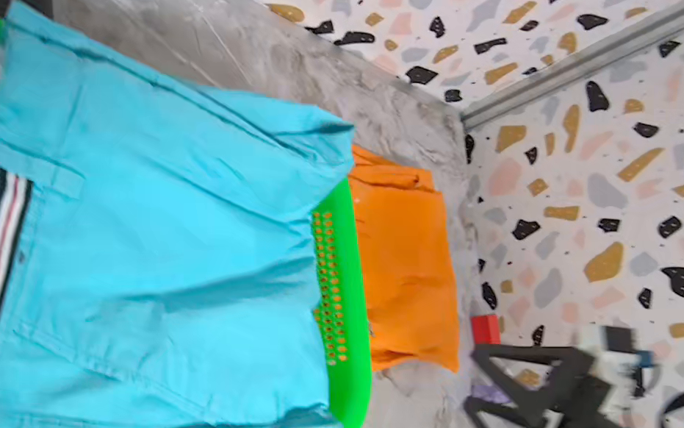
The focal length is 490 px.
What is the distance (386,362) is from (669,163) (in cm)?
48.7

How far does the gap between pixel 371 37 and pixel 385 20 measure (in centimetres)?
3.1

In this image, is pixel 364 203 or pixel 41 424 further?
pixel 364 203

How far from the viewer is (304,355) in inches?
14.68

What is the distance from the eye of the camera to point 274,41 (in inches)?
22.97

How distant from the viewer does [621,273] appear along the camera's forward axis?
2.541 feet

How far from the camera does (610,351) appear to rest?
447 millimetres

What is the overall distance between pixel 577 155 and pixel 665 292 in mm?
224

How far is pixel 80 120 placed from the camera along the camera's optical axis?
0.25 metres

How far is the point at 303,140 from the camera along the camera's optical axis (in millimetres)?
363

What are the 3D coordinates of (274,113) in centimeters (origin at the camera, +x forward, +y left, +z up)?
(35.0, 4.9, 6.2)

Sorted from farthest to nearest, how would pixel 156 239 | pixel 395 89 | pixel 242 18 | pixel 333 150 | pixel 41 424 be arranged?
1. pixel 395 89
2. pixel 242 18
3. pixel 333 150
4. pixel 156 239
5. pixel 41 424

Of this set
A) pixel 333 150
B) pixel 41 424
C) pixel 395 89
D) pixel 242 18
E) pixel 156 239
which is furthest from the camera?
pixel 395 89

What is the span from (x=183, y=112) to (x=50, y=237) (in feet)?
0.33

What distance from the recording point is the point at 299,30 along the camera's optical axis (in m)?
0.63

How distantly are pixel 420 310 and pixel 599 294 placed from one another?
0.35m

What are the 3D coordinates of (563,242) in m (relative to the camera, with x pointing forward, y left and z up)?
(0.830, -0.338, -0.049)

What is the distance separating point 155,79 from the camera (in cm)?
28.6

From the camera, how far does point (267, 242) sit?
1.212ft

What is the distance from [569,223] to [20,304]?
2.580 ft

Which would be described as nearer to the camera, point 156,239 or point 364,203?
point 156,239

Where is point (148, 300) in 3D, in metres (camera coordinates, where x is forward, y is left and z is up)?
(0.300, 0.125, -0.052)

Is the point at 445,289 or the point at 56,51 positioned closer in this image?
the point at 56,51
